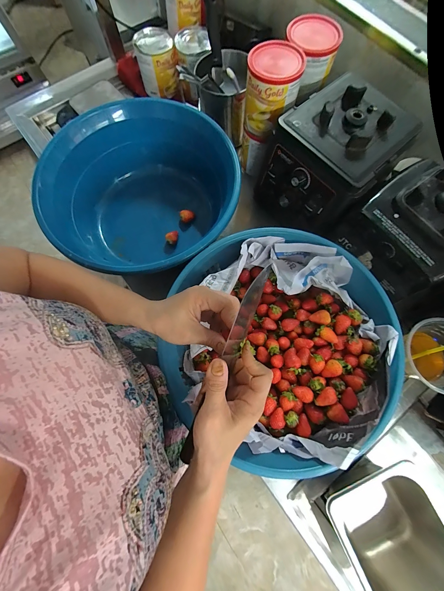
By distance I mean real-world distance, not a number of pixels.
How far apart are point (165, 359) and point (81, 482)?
8.30 inches

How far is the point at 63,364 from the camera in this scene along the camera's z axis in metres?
0.191

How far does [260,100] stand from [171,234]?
30.2cm

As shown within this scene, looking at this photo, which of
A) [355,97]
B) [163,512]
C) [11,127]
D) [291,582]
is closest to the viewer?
[163,512]

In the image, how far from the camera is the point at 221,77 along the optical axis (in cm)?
56.7

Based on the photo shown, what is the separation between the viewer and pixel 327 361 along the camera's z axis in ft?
1.283

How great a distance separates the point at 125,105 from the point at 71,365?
0.551 m

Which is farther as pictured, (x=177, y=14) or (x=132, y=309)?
(x=177, y=14)

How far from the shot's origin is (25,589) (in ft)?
0.413

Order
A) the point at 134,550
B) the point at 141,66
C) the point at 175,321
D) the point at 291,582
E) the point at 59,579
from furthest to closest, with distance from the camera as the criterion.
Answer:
the point at 291,582 → the point at 141,66 → the point at 175,321 → the point at 134,550 → the point at 59,579

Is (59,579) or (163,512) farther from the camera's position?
(163,512)

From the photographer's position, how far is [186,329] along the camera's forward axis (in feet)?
0.875

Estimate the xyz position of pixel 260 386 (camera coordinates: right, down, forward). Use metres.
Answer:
(0.039, 0.094, 0.246)

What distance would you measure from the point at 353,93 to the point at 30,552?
0.662 m

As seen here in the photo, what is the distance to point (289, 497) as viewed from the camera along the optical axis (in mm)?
428

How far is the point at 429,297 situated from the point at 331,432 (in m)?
0.377

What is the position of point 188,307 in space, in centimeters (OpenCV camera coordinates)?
(-3.8, 1.3, 26.7)

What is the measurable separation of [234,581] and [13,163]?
8.766 ft

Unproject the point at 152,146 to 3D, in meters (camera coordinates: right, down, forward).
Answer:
(-0.164, -0.352, 0.564)

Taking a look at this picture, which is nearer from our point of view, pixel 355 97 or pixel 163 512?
pixel 163 512

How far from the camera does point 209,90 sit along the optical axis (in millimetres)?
514

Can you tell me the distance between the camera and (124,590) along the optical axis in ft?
0.492

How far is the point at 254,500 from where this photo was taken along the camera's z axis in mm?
1088
